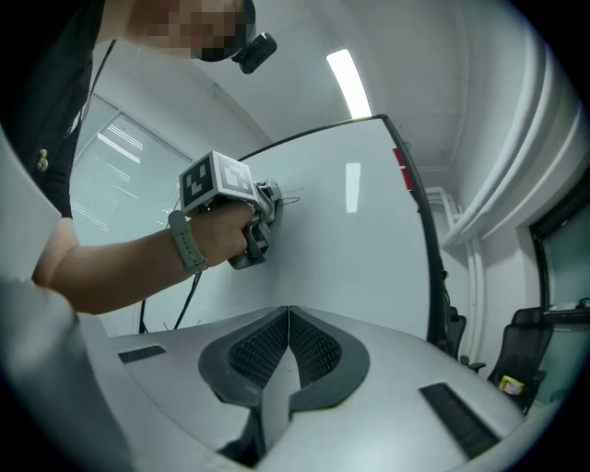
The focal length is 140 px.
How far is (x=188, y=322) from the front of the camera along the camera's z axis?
302 mm

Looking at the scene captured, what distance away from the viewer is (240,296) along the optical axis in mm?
263

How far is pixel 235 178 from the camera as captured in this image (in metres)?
0.165

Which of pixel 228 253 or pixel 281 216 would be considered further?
pixel 281 216

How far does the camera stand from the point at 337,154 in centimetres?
29.1

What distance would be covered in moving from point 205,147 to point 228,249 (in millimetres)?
1910

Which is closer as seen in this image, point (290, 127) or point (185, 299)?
point (185, 299)

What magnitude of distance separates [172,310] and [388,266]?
2.072 feet

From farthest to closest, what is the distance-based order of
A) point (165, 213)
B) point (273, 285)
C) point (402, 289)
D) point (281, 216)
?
point (165, 213) → point (281, 216) → point (273, 285) → point (402, 289)

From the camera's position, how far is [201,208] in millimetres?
160

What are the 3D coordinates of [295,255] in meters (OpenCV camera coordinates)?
(0.003, 0.038, 0.243)

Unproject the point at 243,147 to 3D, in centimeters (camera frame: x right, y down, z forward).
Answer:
(-77.6, -135.9, 187.7)

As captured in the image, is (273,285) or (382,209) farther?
(273,285)

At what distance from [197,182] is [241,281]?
20.9 centimetres

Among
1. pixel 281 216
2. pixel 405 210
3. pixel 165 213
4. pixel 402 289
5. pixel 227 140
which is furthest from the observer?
pixel 227 140

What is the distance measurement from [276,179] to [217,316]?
36.9cm

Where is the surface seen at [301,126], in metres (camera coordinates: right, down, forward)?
(0.116, -1.553, 1.701)

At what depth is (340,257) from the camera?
206 mm

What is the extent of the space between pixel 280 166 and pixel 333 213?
227 mm

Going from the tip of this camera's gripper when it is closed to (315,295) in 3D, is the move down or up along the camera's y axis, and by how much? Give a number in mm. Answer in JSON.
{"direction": "down", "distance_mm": 40}

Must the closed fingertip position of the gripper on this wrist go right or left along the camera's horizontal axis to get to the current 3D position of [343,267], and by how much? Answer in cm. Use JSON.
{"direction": "right", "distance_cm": 8.1}

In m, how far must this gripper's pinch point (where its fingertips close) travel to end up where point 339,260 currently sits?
0.126

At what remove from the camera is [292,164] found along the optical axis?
1.140 ft

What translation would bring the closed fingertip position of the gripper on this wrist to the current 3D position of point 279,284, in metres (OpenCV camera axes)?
(-0.018, 0.035, 0.129)

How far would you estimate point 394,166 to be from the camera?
0.217 metres

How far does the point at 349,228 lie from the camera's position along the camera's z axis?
0.217 metres

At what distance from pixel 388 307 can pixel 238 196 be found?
0.244m
